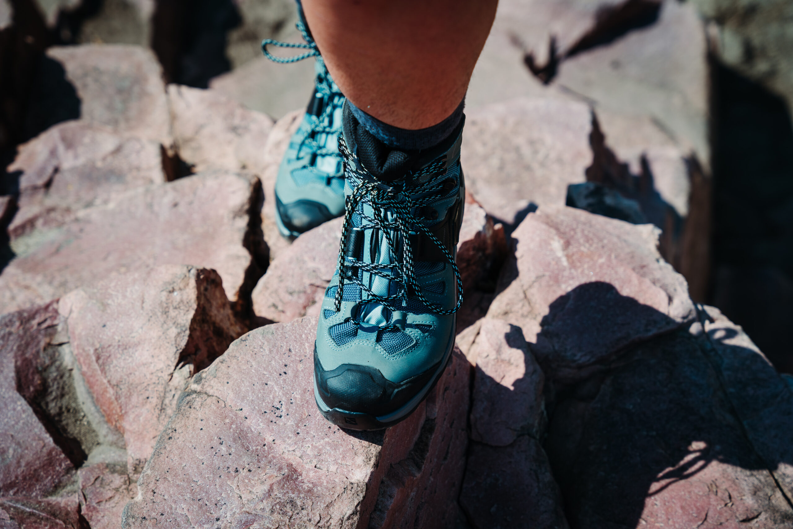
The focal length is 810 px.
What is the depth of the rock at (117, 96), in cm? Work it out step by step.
Opposite edges: (46, 54), (167, 97)
Real size ≈ 18.2 cm
Apparent size = √((167 - 46)² + (97 - 54)²) = 128 px
Depth = focal length × real size / apparent size = 810 × 18.2 / 128 = 115.2 cm
